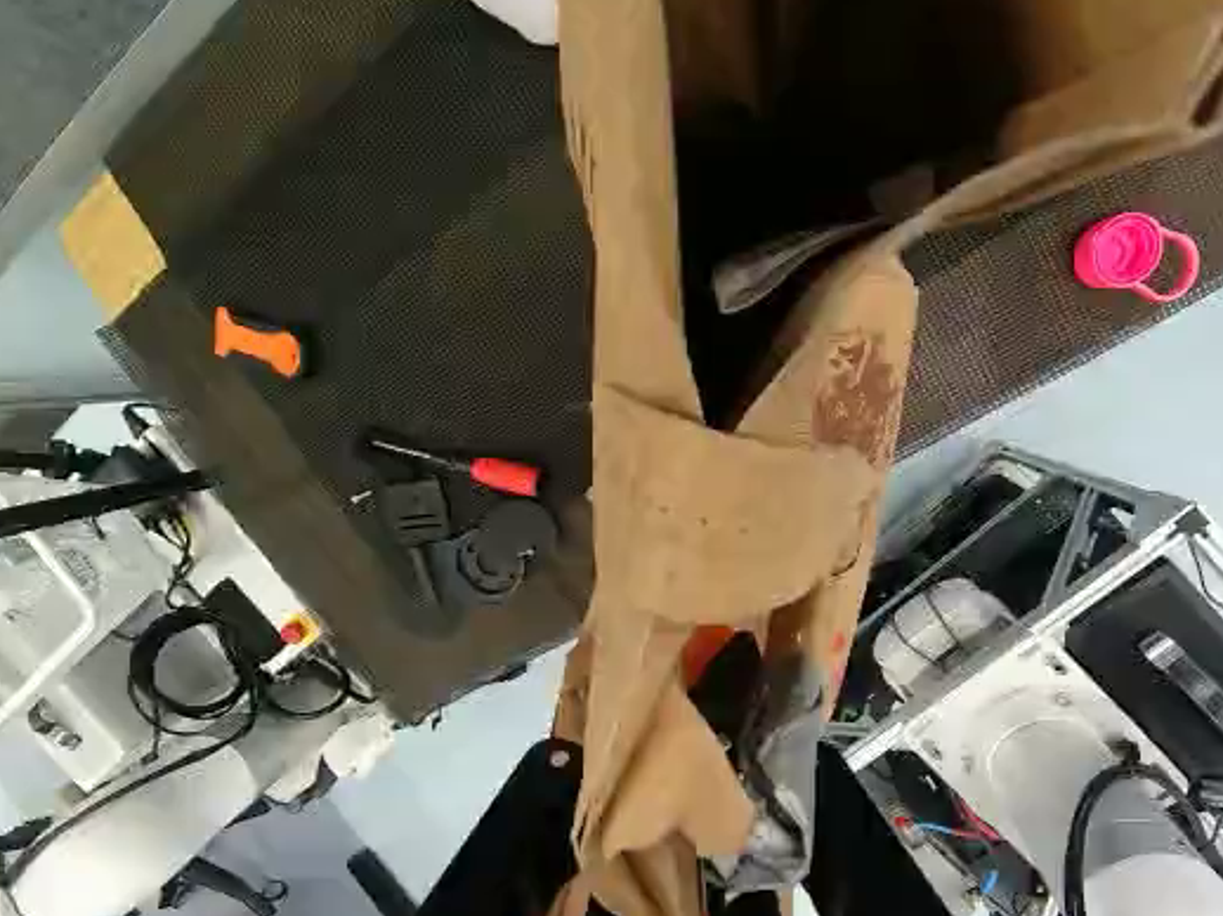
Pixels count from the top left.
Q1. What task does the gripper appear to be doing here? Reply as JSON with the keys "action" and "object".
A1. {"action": "holding", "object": "brown paper bag"}

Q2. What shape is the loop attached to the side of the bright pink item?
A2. The loop is a rounded, ring-like shape.

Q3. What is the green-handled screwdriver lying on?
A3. Its handle is red; it's on a dark mat.

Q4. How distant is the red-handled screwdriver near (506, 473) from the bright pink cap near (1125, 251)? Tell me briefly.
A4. Roughly 51.1 centimetres in a straight line.

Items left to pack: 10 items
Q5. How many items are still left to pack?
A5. 10 items

